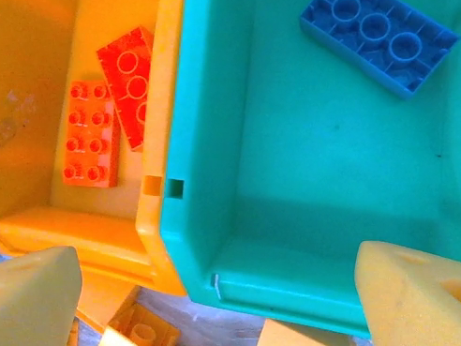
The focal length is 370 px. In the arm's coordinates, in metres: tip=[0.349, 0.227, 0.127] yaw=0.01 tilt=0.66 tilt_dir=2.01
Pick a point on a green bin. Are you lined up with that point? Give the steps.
Green bin: pixel (222, 179)
Where the gripper would land if it went straight down: (278, 218)
Offset right in the picture ~ -0.020 m
Offset up in the picture ~ 0.021 m
Picture right, in the arm's axes = (cos(yaw), sin(yaw)) = (cos(0.01), sin(0.01)) = (1.000, 0.010)
Picture up, in the arm's axes = (-sin(yaw), cos(yaw)) = (-0.010, 1.000)
Move = offset right * picture right + offset up * picture up = -0.020 * (1.000, 0.010) + 0.021 * (-0.010, 1.000) = (-0.020, 0.021) m
Goal = tip + move = (0.349, 0.227) + (-0.020, 0.021) = (0.329, 0.248) m
Distance to move = sqrt((-0.020)**2 + 0.021**2) = 0.029 m
Lined up (within 0.02 m)? 0.029 >= 0.02, so no
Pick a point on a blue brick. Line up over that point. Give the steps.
Blue brick: pixel (379, 29)
Where the gripper would land if it went straight down: (278, 218)
Offset right in the picture ~ 0.054 m
Offset up in the picture ~ 0.089 m
Picture right, in the arm's axes = (cos(yaw), sin(yaw)) = (cos(0.01), sin(0.01)) = (1.000, 0.010)
Picture up, in the arm's axes = (-sin(yaw), cos(yaw)) = (-0.010, 1.000)
Move = offset right * picture right + offset up * picture up = 0.054 * (1.000, 0.010) + 0.089 * (-0.010, 1.000) = (0.053, 0.090) m
Goal = tip + move = (0.349, 0.227) + (0.053, 0.090) = (0.402, 0.317) m
Distance to move = sqrt(0.053**2 + 0.090**2) = 0.104 m
Lined up before the move (within 0.02 m)? 0.104 >= 0.02, so no
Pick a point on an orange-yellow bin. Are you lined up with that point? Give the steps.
Orange-yellow bin: pixel (53, 10)
Where the gripper would land if it went straight down: (278, 218)
Offset right in the picture ~ -0.128 m
Offset up in the picture ~ 0.125 m
Picture right, in the arm's axes = (cos(yaw), sin(yaw)) = (cos(0.01), sin(0.01)) = (1.000, 0.010)
Picture up, in the arm's axes = (-sin(yaw), cos(yaw)) = (-0.010, 1.000)
Move = offset right * picture right + offset up * picture up = -0.128 * (1.000, 0.010) + 0.125 * (-0.010, 1.000) = (-0.129, 0.124) m
Goal = tip + move = (0.349, 0.227) + (-0.129, 0.124) = (0.220, 0.351) m
Distance to move = sqrt((-0.129)**2 + 0.124**2) = 0.179 m
Lined up (within 0.02 m)? 0.179 >= 0.02, so no
